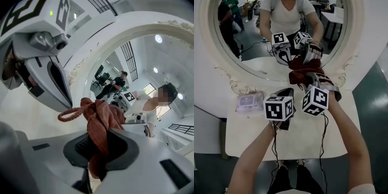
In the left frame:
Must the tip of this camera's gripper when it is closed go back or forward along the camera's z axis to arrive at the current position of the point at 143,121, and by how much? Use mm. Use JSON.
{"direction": "forward", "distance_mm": 55}

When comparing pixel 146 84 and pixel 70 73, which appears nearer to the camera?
pixel 70 73

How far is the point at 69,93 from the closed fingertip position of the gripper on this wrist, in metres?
0.09

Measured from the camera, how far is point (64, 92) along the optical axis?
10.5 centimetres

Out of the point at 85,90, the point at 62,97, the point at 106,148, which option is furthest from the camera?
the point at 85,90

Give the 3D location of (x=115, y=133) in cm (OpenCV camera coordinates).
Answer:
(2.6, 5.3, 7.2)

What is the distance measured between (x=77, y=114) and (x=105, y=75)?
12.451 feet

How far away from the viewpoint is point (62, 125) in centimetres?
18.8

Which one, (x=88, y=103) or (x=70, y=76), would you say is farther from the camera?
(x=70, y=76)

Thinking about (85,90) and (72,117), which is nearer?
(72,117)

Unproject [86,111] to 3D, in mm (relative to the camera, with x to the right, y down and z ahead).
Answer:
(-20, 26, 104)

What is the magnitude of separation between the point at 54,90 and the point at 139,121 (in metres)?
0.25

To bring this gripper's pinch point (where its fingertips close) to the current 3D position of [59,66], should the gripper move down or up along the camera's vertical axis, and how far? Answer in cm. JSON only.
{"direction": "up", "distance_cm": 11.5}

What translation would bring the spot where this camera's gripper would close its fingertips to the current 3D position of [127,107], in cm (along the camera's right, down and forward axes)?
(14.5, -0.4, 15.5)

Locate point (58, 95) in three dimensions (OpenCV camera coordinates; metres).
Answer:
(-0.058, -0.002, 0.080)

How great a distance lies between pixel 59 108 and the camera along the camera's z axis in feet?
0.30

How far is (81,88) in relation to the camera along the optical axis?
9.24 inches

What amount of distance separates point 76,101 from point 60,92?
125mm

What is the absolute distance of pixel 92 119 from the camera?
88mm

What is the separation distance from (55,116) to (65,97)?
0.17 metres

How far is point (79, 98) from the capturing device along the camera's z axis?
0.717 feet

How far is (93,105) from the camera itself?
0.11 m

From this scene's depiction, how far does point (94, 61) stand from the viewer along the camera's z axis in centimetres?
24.3

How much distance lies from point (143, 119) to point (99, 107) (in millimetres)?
188

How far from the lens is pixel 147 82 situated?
442.8 cm

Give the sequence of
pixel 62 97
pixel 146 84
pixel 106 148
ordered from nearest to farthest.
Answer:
pixel 106 148 → pixel 62 97 → pixel 146 84

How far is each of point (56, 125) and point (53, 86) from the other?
0.609 feet
